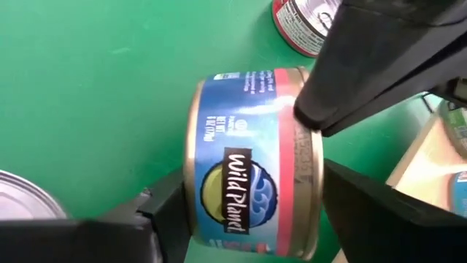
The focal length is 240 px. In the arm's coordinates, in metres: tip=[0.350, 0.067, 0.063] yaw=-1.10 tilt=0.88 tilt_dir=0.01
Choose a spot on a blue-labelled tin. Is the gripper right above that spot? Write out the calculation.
Blue-labelled tin: pixel (251, 164)
Where the gripper would land: (255, 171)
Offset right in the image ~ -0.018 m
Offset up in the image ~ -0.005 m, after correcting for the viewing angle (in raw pixels, the point is above the landing spot)
Image right, in the arm's axes = (cos(yaw), sin(yaw)) = (cos(-1.10), sin(-1.10)) = (0.454, -0.891)
Image up, in the arm's axes = (-sin(yaw), cos(yaw)) = (0.891, 0.454)
Move = offset right * image right + offset up * image up = -0.018 * (0.454, -0.891) + (-0.005) * (0.891, 0.454) = (-0.013, 0.014) m
New position = tip + move = (0.350, 0.067) + (-0.013, 0.014) = (0.337, 0.081) m
Length of the move = sqrt((-0.013)**2 + 0.014**2) = 0.019 m
Lined up (within 0.02 m)? 0.019 < 0.02, so yes
